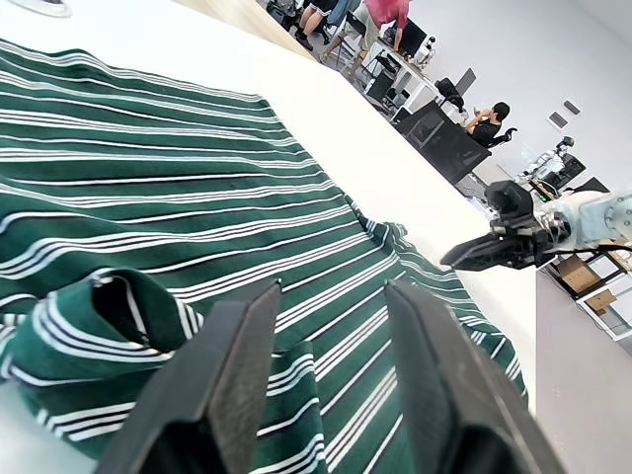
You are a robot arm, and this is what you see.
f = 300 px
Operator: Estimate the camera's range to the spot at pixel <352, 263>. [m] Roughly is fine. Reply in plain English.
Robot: The camera sees the spot at pixel <352, 263> at a depth of 0.27 metres.
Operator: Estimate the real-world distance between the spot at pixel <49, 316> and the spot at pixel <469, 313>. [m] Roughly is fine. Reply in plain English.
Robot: The spot at pixel <49, 316> and the spot at pixel <469, 313> sit about 0.34 metres from each other.
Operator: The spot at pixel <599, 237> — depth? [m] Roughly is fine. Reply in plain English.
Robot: The distance between the lens and the spot at pixel <599, 237> is 0.34 metres.
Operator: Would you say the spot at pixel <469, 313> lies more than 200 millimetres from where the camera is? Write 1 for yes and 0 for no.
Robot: 1
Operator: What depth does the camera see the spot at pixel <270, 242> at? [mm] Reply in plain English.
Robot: The estimated depth of the spot at pixel <270, 242> from the camera is 222 millimetres.
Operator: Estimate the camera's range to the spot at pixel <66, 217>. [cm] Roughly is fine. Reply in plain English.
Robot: The spot at pixel <66, 217> sits 13 centimetres from the camera.
